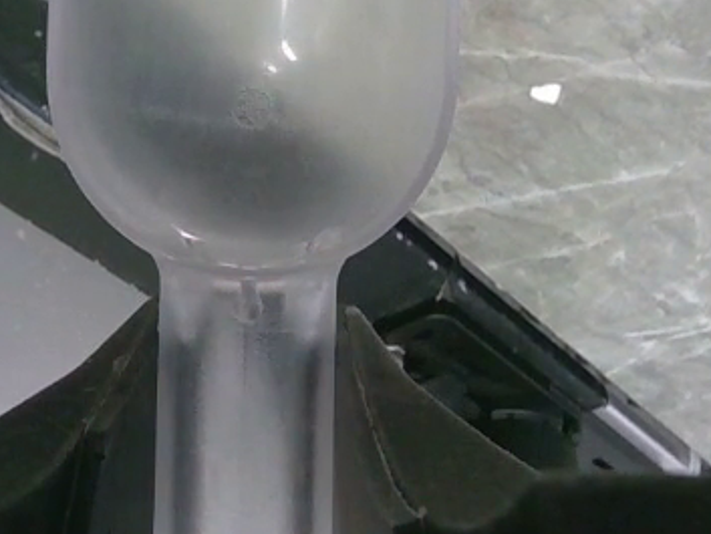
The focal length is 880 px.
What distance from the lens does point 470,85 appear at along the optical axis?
29.5cm

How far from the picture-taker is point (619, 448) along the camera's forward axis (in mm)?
460

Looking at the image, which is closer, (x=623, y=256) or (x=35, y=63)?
(x=35, y=63)

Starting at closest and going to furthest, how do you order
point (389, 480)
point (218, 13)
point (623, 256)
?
point (389, 480), point (218, 13), point (623, 256)

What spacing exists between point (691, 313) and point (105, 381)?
0.331 m

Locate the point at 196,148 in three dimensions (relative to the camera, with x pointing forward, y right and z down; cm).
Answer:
(12.0, -2.2, -1.7)

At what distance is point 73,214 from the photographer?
1.148ft

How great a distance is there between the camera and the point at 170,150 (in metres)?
0.120

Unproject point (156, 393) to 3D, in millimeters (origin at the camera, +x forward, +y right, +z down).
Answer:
(113, -26, 16)

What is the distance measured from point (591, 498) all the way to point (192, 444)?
0.319 ft

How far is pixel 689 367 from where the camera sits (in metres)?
0.417

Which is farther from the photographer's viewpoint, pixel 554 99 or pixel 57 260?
pixel 57 260

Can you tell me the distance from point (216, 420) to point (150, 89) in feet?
0.156

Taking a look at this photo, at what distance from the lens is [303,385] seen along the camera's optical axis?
0.421ft

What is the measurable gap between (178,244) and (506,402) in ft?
1.056

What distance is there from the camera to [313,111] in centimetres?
12.1

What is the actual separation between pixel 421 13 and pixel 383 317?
278 millimetres

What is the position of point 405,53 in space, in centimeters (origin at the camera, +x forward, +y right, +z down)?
(12.5, 0.7, -3.1)

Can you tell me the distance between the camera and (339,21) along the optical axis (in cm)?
12.0

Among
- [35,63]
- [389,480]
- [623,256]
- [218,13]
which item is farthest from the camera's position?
[623,256]

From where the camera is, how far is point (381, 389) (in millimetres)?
100

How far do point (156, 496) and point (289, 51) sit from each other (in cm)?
6.2

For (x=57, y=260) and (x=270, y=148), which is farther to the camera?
(x=57, y=260)
